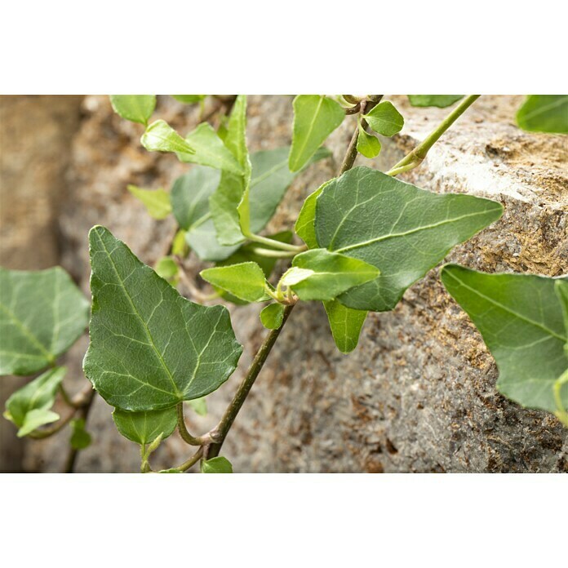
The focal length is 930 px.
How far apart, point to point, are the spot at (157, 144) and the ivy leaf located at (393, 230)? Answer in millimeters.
Approx. 78 millimeters
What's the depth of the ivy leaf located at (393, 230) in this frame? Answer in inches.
Approx. 9.9 inches
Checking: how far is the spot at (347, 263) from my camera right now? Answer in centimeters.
Approx. 24.6 centimeters
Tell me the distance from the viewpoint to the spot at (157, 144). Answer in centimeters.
Approx. 27.9 centimeters
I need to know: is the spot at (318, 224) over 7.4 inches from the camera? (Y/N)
Y
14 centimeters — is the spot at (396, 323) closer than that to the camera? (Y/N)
N
